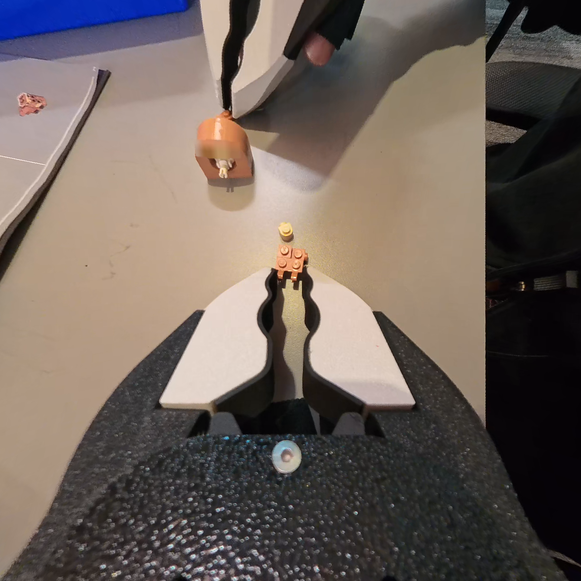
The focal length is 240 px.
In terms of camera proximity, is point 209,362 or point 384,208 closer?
point 209,362

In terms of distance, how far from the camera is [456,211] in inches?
6.15

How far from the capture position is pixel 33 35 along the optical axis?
0.212 m

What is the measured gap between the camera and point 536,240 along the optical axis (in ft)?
0.457

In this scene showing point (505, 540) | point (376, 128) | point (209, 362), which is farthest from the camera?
point (376, 128)

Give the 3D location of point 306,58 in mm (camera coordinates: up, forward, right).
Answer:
(183, 192, 13)

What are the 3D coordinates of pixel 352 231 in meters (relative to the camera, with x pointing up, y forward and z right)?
(0.038, 0.156, 0.040)

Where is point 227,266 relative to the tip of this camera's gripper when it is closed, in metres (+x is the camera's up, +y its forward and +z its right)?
(0.005, 0.011, -0.039)

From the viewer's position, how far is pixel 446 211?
156mm

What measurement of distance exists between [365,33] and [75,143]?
0.796 feet

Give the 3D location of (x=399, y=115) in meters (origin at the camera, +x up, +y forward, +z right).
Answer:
(0.126, 0.176, 0.079)

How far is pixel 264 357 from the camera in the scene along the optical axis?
75 mm

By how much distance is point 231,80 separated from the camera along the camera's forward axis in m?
0.156

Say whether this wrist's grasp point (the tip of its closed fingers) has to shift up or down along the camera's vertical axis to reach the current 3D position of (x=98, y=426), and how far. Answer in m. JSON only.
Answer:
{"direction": "down", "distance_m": 0.043}

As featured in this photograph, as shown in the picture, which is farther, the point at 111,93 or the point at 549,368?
the point at 111,93

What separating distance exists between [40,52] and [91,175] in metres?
0.142

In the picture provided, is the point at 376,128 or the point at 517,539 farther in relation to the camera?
the point at 376,128

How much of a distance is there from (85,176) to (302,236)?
16.3 centimetres

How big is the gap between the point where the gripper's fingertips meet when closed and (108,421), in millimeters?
104

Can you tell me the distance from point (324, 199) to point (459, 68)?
5.91 inches

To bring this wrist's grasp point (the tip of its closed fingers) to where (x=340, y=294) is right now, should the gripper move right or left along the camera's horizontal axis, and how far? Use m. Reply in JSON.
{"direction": "right", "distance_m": 0.022}

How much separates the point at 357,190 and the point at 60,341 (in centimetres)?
20.8

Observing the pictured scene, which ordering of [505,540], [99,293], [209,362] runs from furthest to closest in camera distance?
1. [99,293]
2. [209,362]
3. [505,540]

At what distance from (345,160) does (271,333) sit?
0.128 meters

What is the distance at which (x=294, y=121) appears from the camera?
0.587ft

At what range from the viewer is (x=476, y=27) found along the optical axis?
192 mm

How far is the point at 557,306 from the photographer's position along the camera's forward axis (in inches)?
4.89
